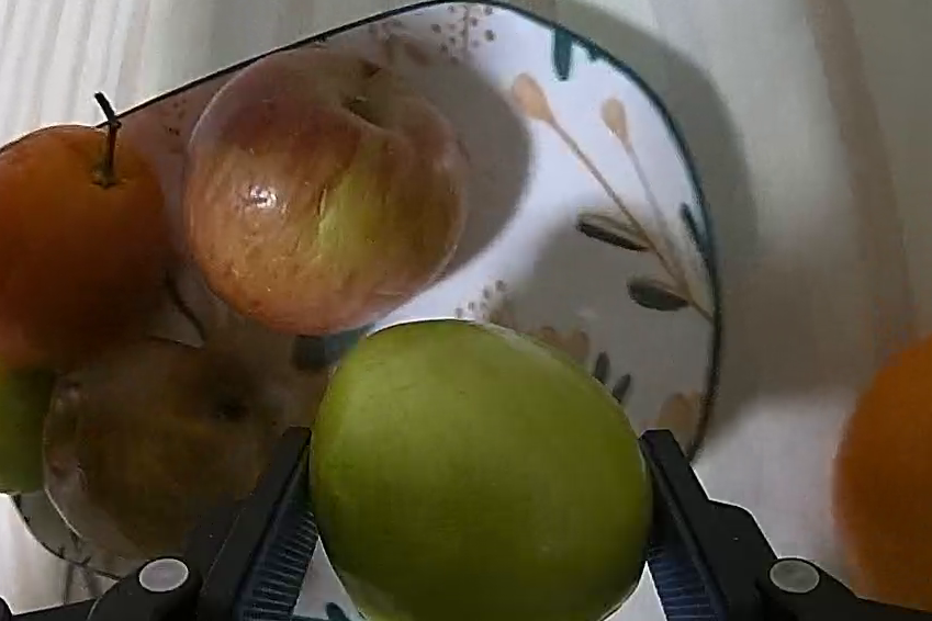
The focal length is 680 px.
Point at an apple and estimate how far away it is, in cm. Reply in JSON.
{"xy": [325, 200], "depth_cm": 12.7}
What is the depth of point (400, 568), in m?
0.08
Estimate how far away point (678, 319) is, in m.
0.14
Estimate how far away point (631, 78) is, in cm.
14.3
